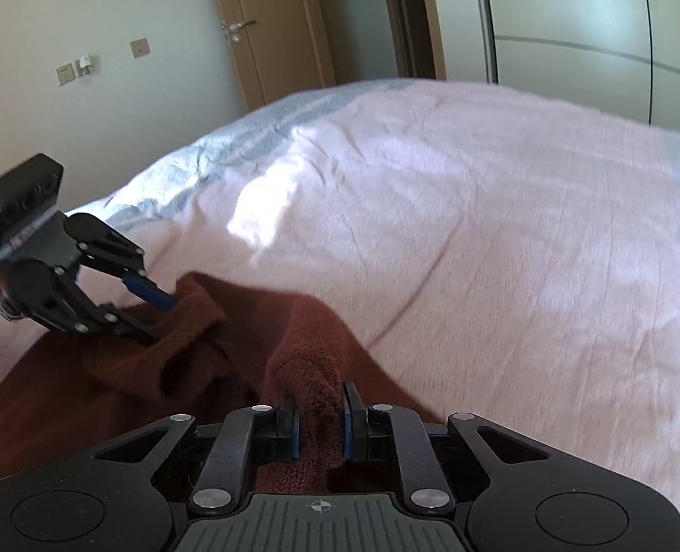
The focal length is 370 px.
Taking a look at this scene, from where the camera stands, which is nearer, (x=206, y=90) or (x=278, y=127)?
(x=278, y=127)

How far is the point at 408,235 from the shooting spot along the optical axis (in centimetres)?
40.7

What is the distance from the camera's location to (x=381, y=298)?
334mm

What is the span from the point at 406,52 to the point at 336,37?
0.709 metres

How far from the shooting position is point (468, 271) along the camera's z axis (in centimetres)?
34.1

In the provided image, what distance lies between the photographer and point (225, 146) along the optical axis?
33.37 inches

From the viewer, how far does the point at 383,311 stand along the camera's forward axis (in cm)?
32.0

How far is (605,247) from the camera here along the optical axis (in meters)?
0.329

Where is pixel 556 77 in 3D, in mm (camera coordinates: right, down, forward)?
(1130, -1054, 1496)

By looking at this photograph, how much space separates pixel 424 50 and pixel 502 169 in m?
2.978

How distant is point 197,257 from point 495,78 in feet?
6.532

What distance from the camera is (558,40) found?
1.366 m

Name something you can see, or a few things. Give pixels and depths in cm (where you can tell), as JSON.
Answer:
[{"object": "wardrobe", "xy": [594, 23]}, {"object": "door", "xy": [282, 32], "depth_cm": 179.6}, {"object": "pink bedspread", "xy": [495, 231], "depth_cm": 38.3}]

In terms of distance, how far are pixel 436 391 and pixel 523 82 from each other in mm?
2034

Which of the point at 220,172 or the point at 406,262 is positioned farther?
the point at 220,172

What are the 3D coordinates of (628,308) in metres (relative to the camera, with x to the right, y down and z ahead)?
(0.263, 0.023, 0.263)

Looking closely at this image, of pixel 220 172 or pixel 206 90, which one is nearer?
pixel 220 172

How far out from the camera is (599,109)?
1417mm
